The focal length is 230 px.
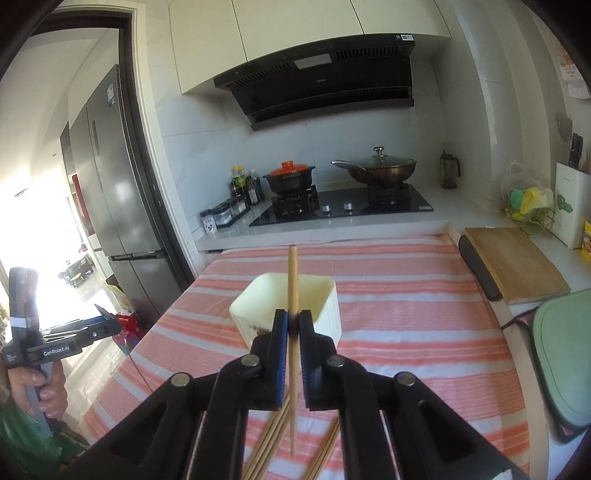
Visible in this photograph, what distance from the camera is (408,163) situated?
0.764 meters

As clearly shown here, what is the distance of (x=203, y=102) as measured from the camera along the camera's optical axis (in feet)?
3.216

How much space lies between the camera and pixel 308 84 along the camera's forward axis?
0.855m

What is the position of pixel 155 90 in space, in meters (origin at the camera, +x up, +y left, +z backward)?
(0.723, 0.595, -0.658)

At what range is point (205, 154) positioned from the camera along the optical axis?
3.402 ft

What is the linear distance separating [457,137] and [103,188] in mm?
1904

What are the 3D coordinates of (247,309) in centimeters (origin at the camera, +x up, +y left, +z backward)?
(-10.1, 8.1, -40.7)

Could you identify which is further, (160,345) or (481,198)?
(481,198)

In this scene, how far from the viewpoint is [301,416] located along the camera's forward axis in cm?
28.7

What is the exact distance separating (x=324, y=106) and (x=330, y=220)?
645 millimetres

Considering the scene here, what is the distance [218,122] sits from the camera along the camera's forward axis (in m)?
1.121

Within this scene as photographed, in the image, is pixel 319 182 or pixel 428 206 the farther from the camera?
pixel 319 182

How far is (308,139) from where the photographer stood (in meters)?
1.160

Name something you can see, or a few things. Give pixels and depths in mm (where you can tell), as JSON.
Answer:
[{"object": "wooden cutting board", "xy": [513, 270]}, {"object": "fridge", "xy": [111, 177], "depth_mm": 877}, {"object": "cream utensil holder", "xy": [318, 295], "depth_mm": 402}]

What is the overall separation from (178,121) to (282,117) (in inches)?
21.07

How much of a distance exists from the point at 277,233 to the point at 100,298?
3042 mm

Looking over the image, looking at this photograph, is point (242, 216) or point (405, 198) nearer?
point (405, 198)

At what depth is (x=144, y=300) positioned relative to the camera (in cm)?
133.2
